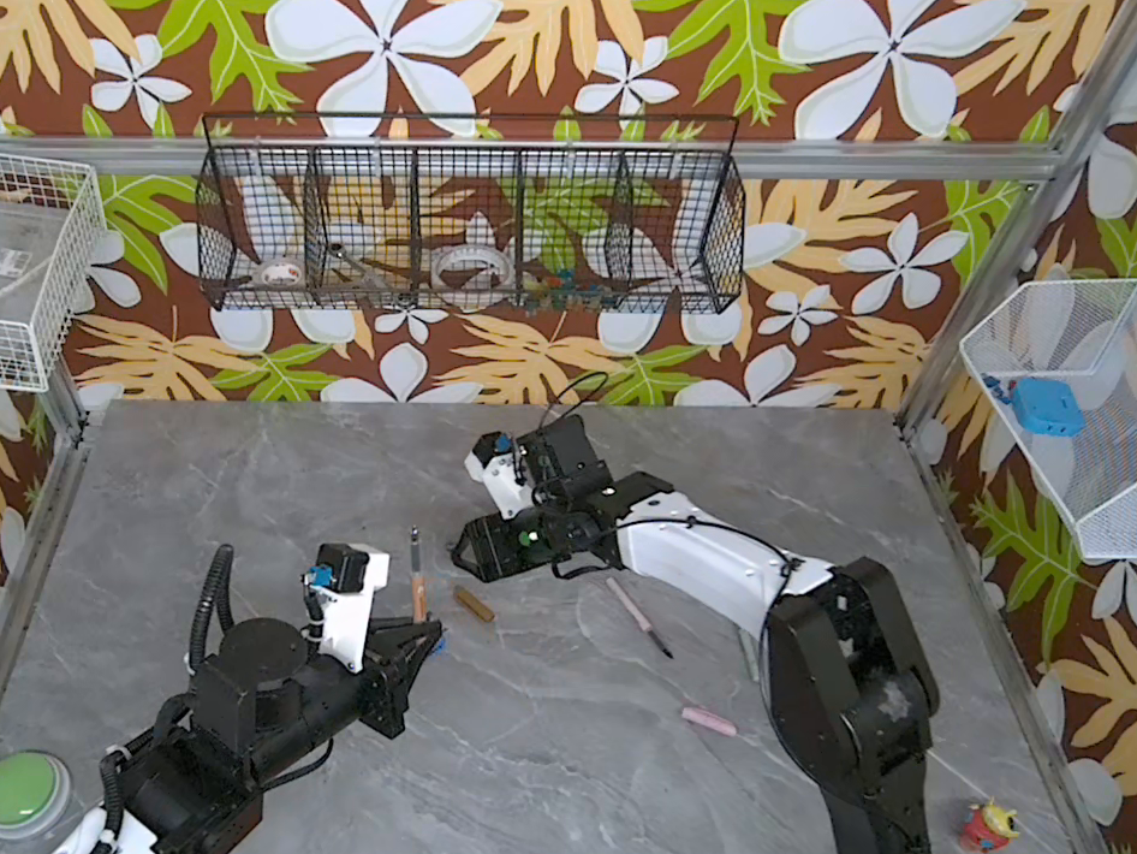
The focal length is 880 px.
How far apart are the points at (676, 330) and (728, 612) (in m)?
0.60
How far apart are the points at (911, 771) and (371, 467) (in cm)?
75.5
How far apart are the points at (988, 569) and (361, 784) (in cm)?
82.2
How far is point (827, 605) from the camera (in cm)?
60.6
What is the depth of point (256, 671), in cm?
56.1
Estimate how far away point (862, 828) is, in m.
0.60
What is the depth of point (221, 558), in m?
0.57
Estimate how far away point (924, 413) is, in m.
1.23
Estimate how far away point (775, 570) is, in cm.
61.3
